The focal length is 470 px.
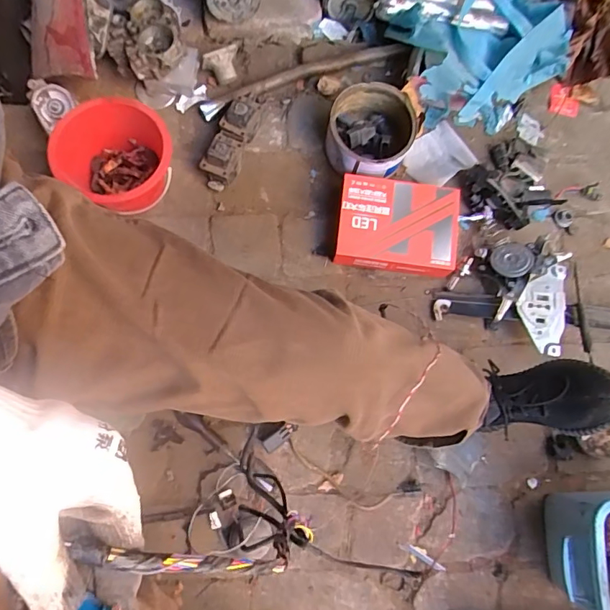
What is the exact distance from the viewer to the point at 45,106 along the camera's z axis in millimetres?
785

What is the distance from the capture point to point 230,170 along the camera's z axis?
84.5 cm

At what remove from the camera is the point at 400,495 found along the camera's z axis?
77.2 centimetres

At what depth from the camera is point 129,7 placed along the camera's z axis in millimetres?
835

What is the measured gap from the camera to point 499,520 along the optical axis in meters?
0.782

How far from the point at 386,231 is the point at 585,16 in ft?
1.995

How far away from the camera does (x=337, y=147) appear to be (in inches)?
33.64

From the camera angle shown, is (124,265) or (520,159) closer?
(124,265)

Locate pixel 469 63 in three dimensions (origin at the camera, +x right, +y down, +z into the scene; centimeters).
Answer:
(30.9, -45.4, 89.0)

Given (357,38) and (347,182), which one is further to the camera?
(357,38)

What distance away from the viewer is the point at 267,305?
1.354ft

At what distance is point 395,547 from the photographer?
0.758 meters

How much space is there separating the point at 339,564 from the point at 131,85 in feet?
2.990

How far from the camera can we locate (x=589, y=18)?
2.957ft

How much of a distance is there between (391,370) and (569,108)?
83.4 cm

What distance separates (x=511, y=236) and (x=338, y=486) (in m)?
0.546

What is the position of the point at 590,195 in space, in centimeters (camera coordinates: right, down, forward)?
(55.4, -21.3, 91.7)

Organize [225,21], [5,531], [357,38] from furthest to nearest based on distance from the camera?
1. [357,38]
2. [225,21]
3. [5,531]

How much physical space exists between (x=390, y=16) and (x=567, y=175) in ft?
1.521

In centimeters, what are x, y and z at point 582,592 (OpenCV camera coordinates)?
(38.4, 39.8, 65.6)

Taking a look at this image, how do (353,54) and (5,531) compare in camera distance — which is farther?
(353,54)

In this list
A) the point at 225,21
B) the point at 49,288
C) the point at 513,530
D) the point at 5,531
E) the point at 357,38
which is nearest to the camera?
the point at 5,531

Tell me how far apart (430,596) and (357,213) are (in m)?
0.635
